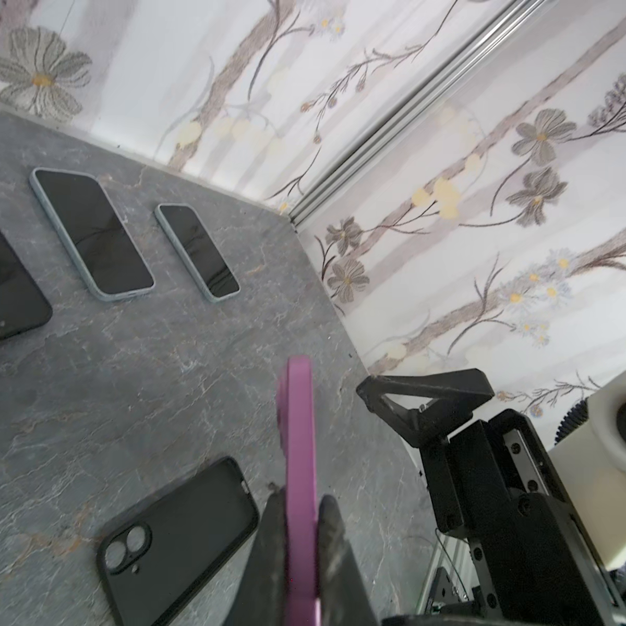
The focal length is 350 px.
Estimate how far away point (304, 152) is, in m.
0.773
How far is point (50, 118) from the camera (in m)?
0.448
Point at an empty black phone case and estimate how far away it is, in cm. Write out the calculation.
Position in the image: (176, 541)
Edges: (148, 497), (202, 587)
Apparent size = sqrt((202 - 148)^2 + (587 - 497)^2) = 105 px
Actual size: about 8.2 cm
Depth = focal length * actual size / apparent size = 350 * 8.2 / 105 = 27.3 cm
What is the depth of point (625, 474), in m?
0.147
